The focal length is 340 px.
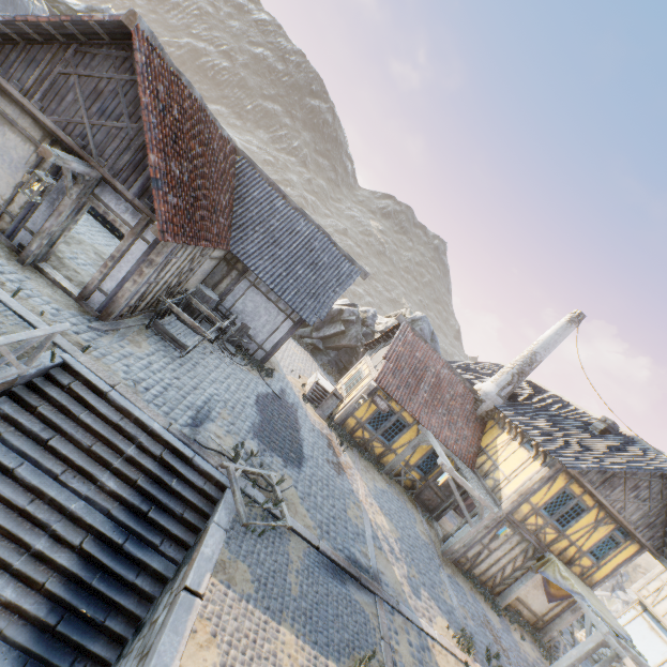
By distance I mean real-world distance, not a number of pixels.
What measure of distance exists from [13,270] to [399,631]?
1256cm

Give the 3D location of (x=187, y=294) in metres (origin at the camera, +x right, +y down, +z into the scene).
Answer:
(-5.03, -1.33, 11.84)

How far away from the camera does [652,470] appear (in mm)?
12117

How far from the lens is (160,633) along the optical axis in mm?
4801

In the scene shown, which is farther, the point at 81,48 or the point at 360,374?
the point at 360,374

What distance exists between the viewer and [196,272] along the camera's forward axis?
12.3 meters

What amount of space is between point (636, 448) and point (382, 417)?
1010 cm

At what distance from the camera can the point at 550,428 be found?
14.8 meters

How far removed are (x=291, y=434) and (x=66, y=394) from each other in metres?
6.88

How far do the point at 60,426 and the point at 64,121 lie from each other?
6708 millimetres

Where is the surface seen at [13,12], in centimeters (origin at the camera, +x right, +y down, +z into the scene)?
(-1407, -1411, 1523)

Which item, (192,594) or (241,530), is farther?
(241,530)

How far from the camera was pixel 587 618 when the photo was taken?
11427mm

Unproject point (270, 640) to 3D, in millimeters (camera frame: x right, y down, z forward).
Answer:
(-1063, 5158, 5714)

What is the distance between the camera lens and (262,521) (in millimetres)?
7731

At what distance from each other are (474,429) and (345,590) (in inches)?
448

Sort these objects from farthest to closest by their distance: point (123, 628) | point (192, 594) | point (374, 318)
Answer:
1. point (374, 318)
2. point (123, 628)
3. point (192, 594)

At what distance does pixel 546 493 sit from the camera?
521 inches

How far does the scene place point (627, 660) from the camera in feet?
32.9

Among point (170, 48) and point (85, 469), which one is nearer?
point (85, 469)

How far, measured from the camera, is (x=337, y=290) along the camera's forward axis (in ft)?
48.1

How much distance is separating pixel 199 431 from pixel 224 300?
23.0ft

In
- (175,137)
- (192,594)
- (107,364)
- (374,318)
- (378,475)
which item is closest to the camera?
(192,594)
